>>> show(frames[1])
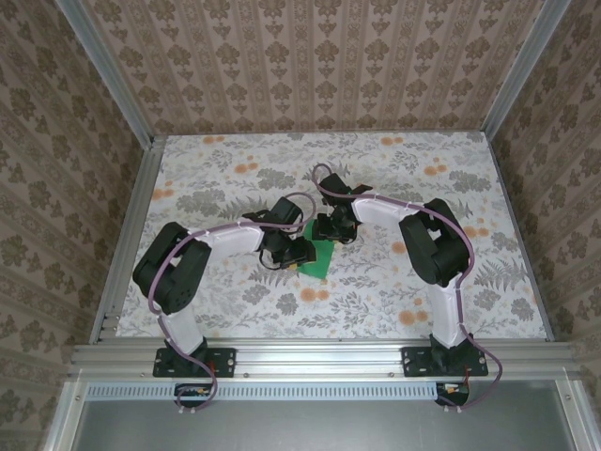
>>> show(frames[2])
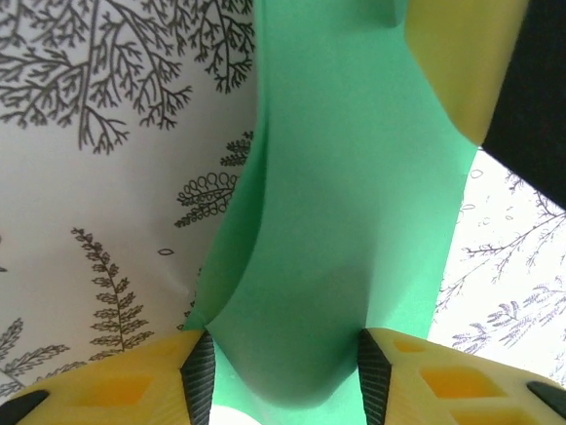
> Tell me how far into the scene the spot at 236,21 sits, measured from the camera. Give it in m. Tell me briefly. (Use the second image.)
Roughly 0.072 m from the viewpoint.
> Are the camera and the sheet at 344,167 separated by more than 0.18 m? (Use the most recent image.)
no
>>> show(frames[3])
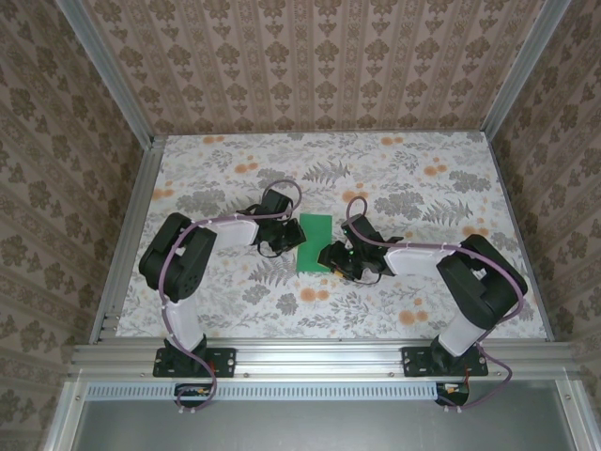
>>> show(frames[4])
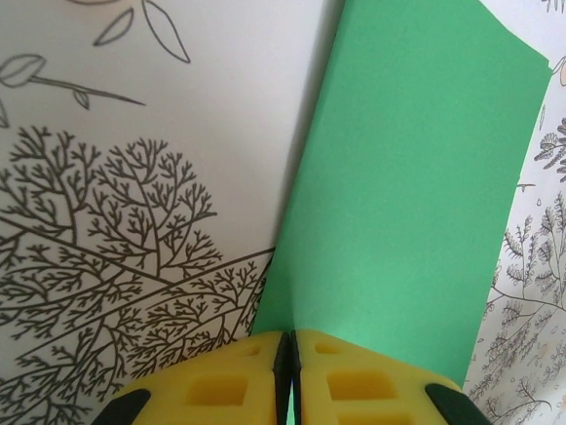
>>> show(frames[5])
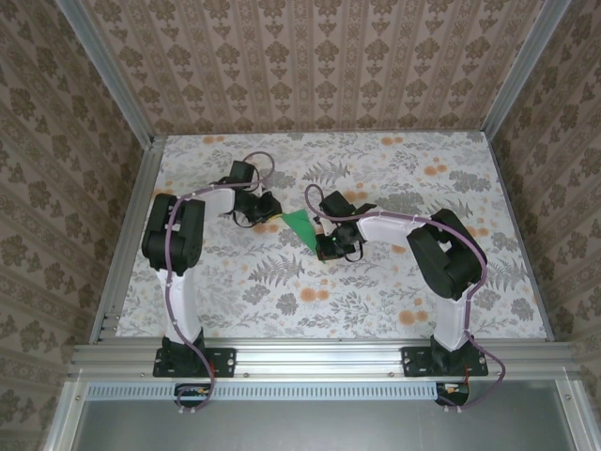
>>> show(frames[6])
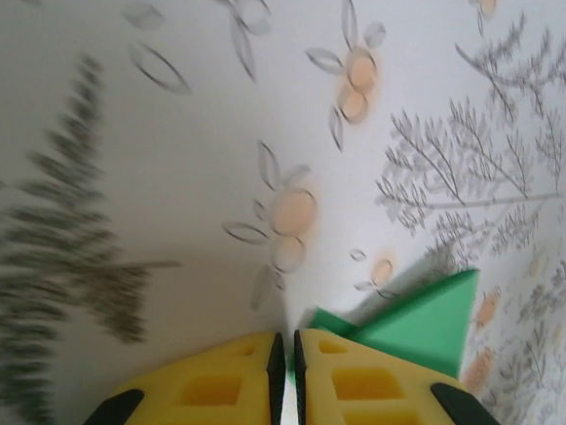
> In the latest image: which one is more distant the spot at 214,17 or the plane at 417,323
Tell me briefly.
The farther one is the plane at 417,323.
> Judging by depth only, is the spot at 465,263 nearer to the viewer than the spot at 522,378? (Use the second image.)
no
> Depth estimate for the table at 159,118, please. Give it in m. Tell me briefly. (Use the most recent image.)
Around 0.064 m.
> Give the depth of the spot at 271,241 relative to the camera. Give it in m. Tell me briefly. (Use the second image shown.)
0.092 m from the camera.
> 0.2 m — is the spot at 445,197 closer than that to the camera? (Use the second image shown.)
yes
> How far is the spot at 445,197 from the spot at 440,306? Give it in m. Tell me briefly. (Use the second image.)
I get 0.049 m.
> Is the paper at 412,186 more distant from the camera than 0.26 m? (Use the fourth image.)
no
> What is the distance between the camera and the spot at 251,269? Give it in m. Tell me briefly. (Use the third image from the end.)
I'd say 0.082 m.
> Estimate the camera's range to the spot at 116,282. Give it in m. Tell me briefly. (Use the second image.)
0.080 m from the camera.
